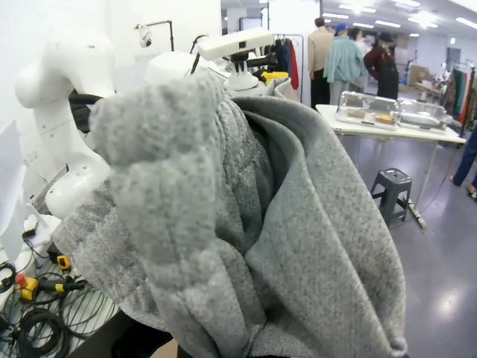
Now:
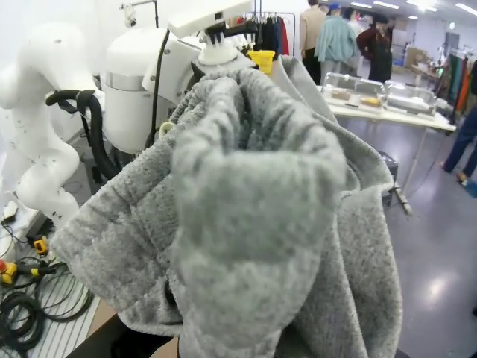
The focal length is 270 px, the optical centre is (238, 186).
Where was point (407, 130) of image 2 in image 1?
[415, 147]
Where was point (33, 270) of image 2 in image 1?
[57, 286]
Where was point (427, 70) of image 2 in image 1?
[431, 87]
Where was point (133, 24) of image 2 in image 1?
[148, 44]
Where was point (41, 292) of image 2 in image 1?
[66, 309]
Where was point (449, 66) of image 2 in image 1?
[453, 80]
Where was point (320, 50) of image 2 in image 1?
[329, 71]
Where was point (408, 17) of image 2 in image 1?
[408, 35]
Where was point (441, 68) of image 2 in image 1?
[445, 84]
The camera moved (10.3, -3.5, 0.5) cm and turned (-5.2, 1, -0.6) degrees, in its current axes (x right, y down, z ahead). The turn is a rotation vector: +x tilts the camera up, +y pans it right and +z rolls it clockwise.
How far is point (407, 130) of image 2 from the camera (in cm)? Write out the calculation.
Match in image 1: (415, 147)
Lens distortion: too large to triangulate
Estimated depth ≈ 339.3 cm
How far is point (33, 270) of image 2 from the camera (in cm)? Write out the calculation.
Match in image 1: (57, 286)
Lens distortion: too large to triangulate
Estimated depth ≈ 69.7 cm
